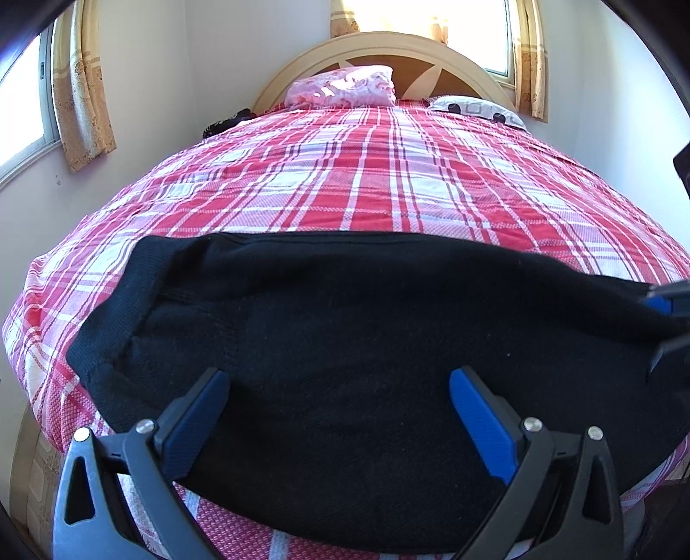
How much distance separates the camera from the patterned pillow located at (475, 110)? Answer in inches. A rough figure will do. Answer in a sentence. The range from the camera to the patterned pillow located at (475, 110) is 41 inches.
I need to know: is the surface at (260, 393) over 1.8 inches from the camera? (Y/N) Y
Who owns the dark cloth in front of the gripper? Can't tell from the photo.
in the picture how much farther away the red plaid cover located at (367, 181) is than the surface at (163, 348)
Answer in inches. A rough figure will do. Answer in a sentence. Taking the surface at (163, 348) as the reference, the red plaid cover located at (367, 181) is farther away by 6 inches.
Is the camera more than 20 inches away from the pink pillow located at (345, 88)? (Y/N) Y
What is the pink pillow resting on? The bed.
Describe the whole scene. A bedroom with pale walls and sunlit windows holds a bed with a red and white plaid cover, two pillows and a curved wooden headboard. A large piece of black fabric is spread across the near end of the bed. Dark gripper fingers with blue pads reach in from the bottom and right edges.
